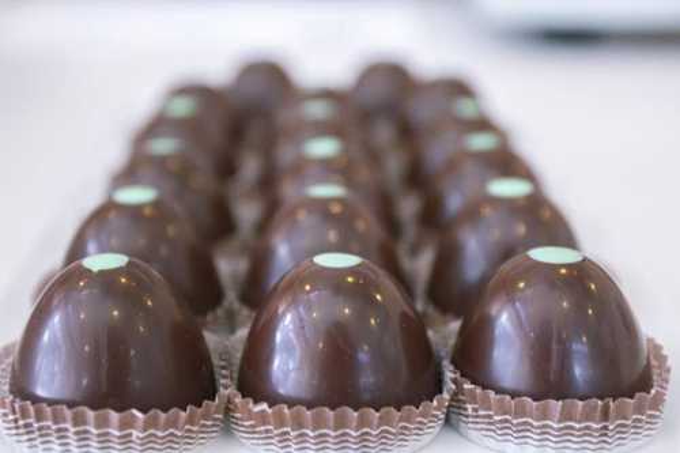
1. Tell me the distance from the viewpoint to the paper cupcake liner at [561, 418]. [inches]
11.9 inches.
2. is the chocolate candy at [113, 343] thinner than 0.65 inches across
No.
3. Could you estimate how far the chocolate candy at [113, 343] is from the camera? [inches]
11.9 inches.
4. How much does the paper cupcake liner at [561, 418] measure along its longest side? [inches]
1.3 inches.
5. How distant is the paper cupcake liner at [561, 418] from the mint green dot at [555, 255]? [inches]
1.1 inches.
6. Find the distance between the mint green dot at [555, 255] and the camera. [inches]
12.5 inches.
